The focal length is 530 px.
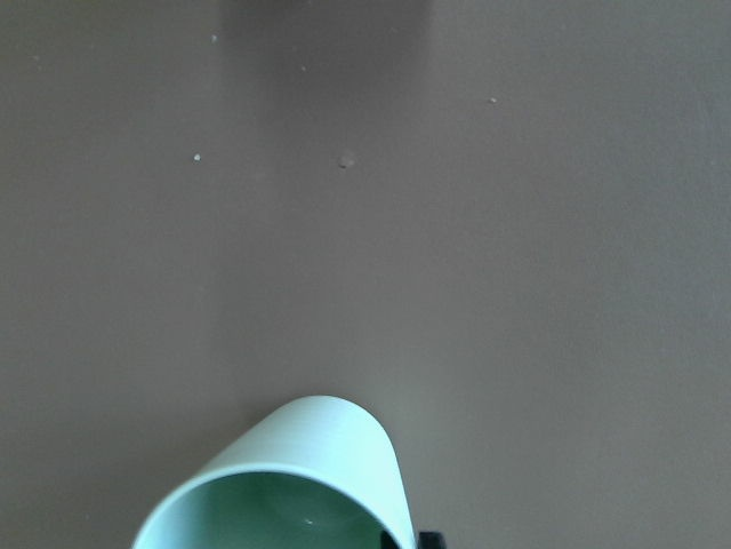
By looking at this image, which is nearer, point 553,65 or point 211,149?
point 553,65

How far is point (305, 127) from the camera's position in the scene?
0.20 meters

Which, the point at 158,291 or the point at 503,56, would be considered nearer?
the point at 503,56

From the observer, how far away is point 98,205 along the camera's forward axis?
0.701 feet

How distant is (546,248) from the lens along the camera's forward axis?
19.2 cm

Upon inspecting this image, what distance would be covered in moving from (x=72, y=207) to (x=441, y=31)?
161 millimetres

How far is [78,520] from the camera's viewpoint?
0.761 feet

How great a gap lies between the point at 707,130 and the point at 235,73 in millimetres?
170

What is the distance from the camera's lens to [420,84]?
191 millimetres

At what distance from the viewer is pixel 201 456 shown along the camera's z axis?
220 mm

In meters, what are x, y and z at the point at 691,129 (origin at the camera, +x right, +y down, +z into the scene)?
(0.112, -0.049, 0.181)

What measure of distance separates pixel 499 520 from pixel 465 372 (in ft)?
0.20

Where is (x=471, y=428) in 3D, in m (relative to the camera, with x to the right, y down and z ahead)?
(0.040, 0.060, 0.203)

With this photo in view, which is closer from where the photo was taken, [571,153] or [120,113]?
[571,153]

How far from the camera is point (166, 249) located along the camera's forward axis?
0.695ft

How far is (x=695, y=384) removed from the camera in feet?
0.62

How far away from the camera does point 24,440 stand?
23.1 centimetres

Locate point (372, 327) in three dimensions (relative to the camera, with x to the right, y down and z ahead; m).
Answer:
(0.002, 0.021, 0.204)

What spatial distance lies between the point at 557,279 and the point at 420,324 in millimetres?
53

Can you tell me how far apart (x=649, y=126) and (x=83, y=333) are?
9.16 inches

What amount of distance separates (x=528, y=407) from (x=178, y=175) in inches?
6.37
